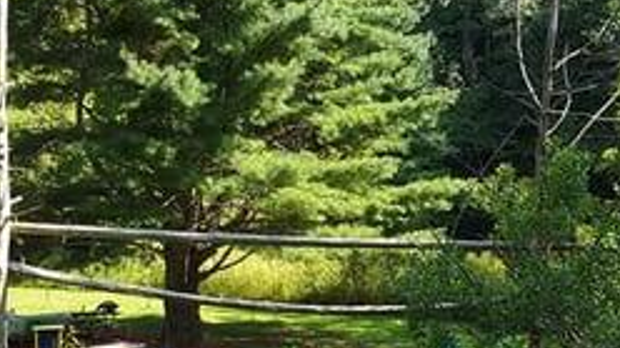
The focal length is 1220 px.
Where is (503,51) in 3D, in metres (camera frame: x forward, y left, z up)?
(28.33, -4.50, 2.84)

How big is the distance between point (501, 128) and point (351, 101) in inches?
425

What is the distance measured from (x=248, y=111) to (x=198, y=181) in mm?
1076

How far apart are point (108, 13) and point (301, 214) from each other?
137 inches

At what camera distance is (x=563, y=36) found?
1011 inches

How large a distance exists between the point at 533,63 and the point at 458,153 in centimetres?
301

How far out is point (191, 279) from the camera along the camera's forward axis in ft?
55.1

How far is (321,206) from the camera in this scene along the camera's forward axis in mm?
15443

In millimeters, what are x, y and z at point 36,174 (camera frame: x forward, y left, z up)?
(16077, 3518, -8)

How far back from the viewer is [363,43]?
17384mm

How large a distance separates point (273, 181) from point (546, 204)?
34.5 ft

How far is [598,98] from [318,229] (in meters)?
9.17

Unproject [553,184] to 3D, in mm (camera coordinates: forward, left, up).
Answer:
(4813, -967, -39)

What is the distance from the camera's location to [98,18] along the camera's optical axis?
1588 centimetres

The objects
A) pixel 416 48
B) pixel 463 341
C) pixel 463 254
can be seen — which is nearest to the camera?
pixel 463 341

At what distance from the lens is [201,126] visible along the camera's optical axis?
49.4ft

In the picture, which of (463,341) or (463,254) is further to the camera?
(463,254)

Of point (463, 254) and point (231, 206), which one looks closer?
point (463, 254)

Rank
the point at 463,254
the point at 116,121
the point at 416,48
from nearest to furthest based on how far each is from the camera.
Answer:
the point at 463,254 → the point at 116,121 → the point at 416,48

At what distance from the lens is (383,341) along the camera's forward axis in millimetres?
18216

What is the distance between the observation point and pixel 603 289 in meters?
4.13

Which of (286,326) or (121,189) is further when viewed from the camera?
(286,326)

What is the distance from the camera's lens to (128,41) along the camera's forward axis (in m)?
15.6
